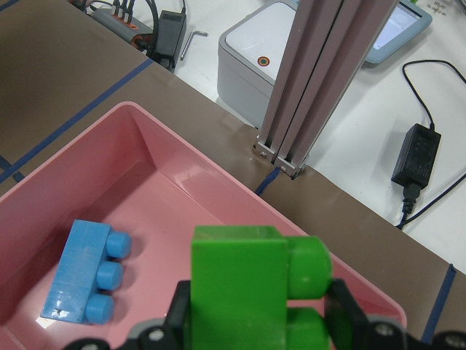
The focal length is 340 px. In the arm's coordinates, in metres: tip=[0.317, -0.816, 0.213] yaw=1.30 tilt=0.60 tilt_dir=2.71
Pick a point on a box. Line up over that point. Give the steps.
Box: pixel (128, 174)
Going straight down, the gripper lands at: (260, 299)
Gap right in the picture ≈ -0.118 m
Gap up in the picture ≈ 0.170 m
Picture right, in the arm's axes = (cos(yaw), sin(yaw)) = (cos(1.30), sin(1.30)) = (0.267, 0.964)
Picture up, in the arm's axes = (-sin(yaw), cos(yaw)) = (-0.964, 0.267)
Move = gap right * picture right + gap up * picture up = -0.118 * (0.267, 0.964) + 0.170 * (-0.964, 0.267) = (-0.195, -0.068) m
Goal = tip + move = (0.317, -0.816) + (-0.195, -0.068) = (0.122, -0.884) m
Distance to move = sqrt((-0.195)^2 + (-0.068)^2) = 0.207 m
Already lined up (within 0.02 m)? 0.207 >= 0.02, so no
